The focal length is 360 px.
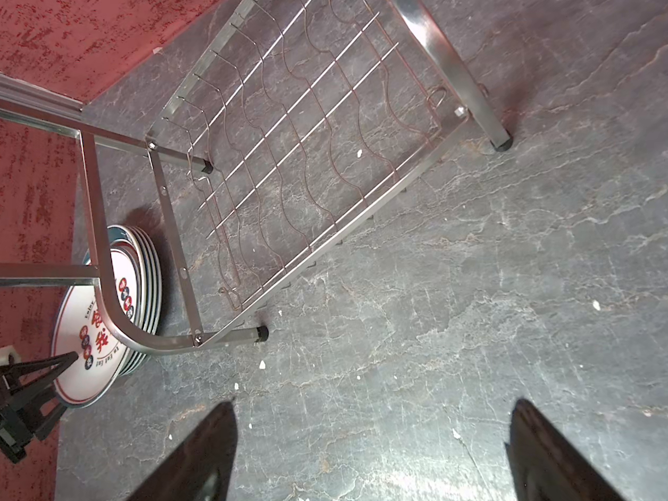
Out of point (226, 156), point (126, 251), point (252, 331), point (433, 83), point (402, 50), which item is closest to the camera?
point (433, 83)

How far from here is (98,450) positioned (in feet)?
2.016

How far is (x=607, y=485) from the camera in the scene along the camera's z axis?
0.065 m

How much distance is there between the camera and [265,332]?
414 millimetres

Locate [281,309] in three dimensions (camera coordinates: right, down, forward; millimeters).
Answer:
(-56, 59, 407)

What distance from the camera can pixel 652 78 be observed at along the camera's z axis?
21.7 centimetres

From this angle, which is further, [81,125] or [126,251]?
[126,251]

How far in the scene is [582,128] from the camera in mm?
241

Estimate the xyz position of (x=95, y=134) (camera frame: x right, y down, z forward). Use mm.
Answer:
(-243, -112, 386)

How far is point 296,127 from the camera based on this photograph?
411mm

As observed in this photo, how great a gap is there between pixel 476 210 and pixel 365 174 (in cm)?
11.6

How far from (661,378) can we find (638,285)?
0.054 meters

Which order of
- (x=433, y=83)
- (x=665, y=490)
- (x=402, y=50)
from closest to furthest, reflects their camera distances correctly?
1. (x=665, y=490)
2. (x=433, y=83)
3. (x=402, y=50)

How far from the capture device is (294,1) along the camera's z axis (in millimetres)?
429

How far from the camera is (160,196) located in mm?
405

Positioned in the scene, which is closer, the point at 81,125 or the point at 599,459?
the point at 599,459

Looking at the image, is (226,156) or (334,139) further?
(226,156)

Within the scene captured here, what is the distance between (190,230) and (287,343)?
0.227 metres

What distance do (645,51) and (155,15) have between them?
0.655m

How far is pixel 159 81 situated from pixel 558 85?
597 mm

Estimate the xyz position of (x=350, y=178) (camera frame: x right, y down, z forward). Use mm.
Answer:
(18, -69, 362)

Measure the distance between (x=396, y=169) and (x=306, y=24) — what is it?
21.7cm

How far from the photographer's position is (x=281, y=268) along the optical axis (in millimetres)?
410
